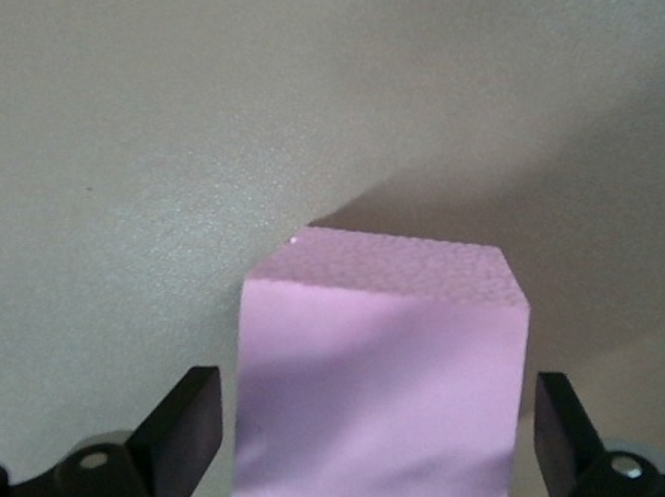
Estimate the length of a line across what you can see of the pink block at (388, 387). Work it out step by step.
Real size ≈ 5.9 cm
Edge pixels: (240, 381), (519, 394)
Size in the image = √((519 - 240)² + (394 - 381)²) = 279 px
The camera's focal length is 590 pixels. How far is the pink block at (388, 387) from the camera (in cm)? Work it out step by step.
Depth = focal length × real size / size in the image = 590 × 5.9 / 279 = 12.5 cm
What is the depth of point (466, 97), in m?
0.174
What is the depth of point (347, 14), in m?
0.172
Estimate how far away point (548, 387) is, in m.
0.141
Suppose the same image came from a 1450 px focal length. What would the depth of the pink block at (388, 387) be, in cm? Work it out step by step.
Depth = focal length × real size / size in the image = 1450 × 5.9 / 279 = 30.7 cm
